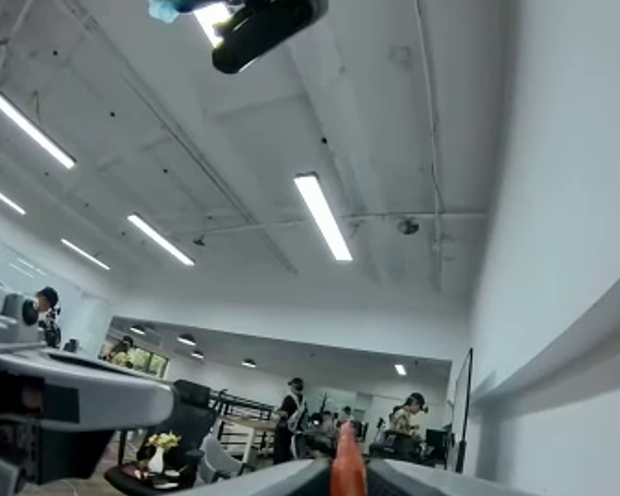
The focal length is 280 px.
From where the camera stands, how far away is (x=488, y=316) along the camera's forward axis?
1817mm

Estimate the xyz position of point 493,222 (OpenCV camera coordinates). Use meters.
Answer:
(1.396, -0.265, 1.923)

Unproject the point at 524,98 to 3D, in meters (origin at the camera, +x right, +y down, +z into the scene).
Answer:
(0.924, -0.745, 1.037)

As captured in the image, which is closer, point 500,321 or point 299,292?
point 500,321

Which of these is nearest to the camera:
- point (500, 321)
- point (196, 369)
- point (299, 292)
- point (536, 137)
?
point (536, 137)

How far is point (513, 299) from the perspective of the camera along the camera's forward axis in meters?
1.147

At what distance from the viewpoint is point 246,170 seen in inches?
128.82

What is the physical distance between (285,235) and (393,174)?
1.941 meters

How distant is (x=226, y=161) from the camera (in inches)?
126.88

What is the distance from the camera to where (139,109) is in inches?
117.53

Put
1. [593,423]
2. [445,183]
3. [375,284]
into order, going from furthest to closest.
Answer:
1. [375,284]
2. [445,183]
3. [593,423]

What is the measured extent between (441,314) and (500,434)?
218.0cm

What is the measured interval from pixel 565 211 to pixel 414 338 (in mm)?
3133

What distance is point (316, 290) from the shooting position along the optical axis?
14.923 ft

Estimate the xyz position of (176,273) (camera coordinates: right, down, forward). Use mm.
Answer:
(-3133, 495, 6350)

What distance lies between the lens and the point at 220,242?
490.7 centimetres

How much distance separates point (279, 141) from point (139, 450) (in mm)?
2927

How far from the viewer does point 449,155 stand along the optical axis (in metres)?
1.996

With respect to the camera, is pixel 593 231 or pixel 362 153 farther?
pixel 362 153

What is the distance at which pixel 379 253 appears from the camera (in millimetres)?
3457

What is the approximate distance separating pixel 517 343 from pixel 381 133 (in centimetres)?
190.8

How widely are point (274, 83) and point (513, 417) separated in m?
3.015

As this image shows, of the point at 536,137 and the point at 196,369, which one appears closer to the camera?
the point at 536,137
